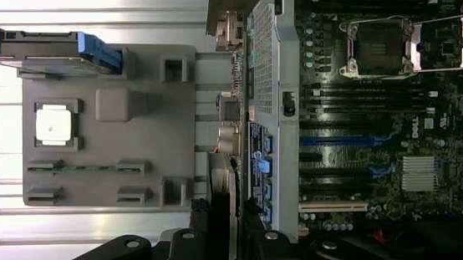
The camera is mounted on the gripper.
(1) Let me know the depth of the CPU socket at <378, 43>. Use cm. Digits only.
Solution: 41.1
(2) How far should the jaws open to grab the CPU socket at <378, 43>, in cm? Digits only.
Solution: 7.9
